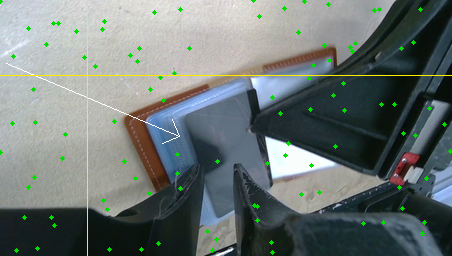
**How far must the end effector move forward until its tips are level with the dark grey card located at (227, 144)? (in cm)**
2.1 cm

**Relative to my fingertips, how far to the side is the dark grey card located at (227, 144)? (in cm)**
0.6 cm right

